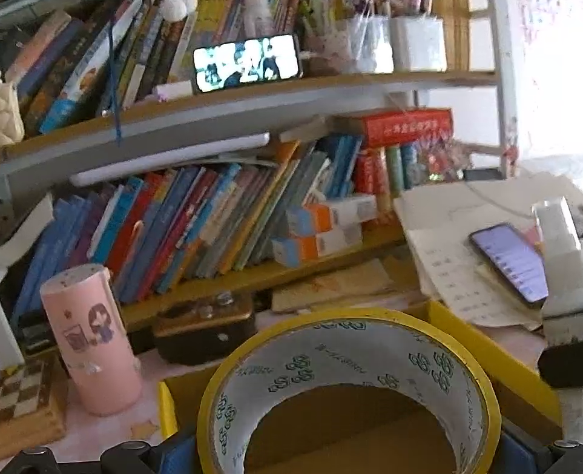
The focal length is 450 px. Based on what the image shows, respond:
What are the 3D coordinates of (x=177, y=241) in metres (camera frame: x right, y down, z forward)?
(-0.178, 0.003, 0.697)

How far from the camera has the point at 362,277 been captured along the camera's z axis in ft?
2.319

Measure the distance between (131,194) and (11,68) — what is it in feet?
0.895

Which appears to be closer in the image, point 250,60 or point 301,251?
point 250,60

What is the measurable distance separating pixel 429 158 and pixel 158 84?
0.485 meters

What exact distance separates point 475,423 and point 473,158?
33.84 inches

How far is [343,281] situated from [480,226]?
228 millimetres

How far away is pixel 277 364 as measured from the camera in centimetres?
14.7

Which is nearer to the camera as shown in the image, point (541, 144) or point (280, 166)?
point (280, 166)

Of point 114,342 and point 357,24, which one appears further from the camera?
point 357,24

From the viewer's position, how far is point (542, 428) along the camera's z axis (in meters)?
0.238

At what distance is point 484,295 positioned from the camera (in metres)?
0.541

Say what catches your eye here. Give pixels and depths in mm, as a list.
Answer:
- pink cylinder (87, 339): 451 mm
- open yellow cardboard box (491, 350): 291 mm
- yellow tape roll (350, 352): 147 mm
- bottle (570, 281): 164 mm

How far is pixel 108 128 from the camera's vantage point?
1.842 feet

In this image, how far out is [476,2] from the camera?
2.587ft

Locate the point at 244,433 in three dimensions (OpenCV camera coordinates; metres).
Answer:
(-0.017, 0.065, 0.141)

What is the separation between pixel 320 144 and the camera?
0.814 meters

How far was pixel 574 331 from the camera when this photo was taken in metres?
0.155
